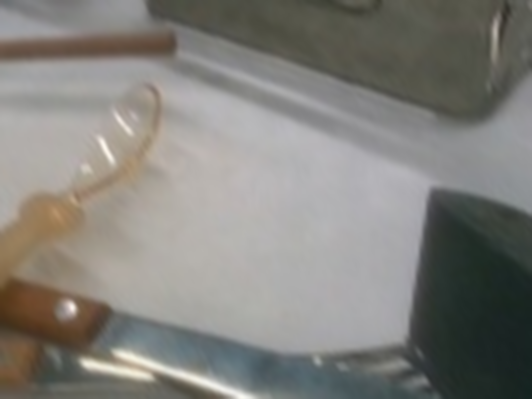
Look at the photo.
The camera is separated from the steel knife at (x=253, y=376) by 7.0 in.
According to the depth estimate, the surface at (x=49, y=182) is 9.7 in from the camera.
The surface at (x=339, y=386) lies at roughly 6.9 in from the camera.
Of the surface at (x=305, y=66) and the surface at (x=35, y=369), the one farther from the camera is the surface at (x=305, y=66).
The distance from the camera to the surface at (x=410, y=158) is 9.4 in.
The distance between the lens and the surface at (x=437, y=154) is 9.4 in.
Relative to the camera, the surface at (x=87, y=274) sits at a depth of 8.6 in.
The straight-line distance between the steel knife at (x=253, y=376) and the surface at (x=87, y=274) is 2.6 in.
